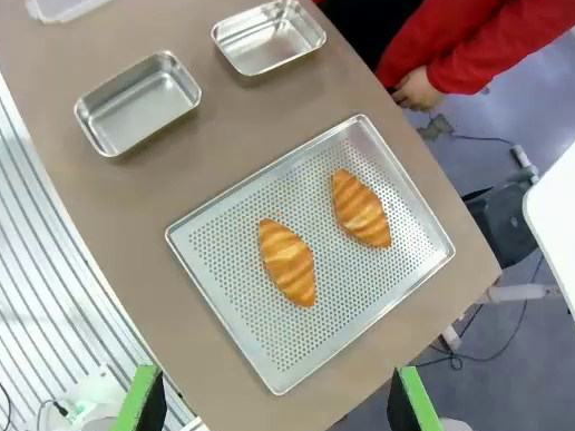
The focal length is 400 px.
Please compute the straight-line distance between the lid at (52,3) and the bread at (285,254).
0.691 metres
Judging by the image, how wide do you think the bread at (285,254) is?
0.071 metres
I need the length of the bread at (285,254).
0.130 metres
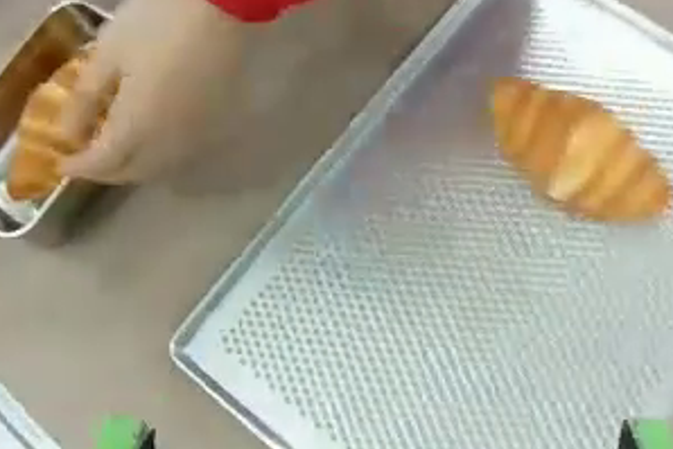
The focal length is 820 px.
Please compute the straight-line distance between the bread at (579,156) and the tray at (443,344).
0.153 metres
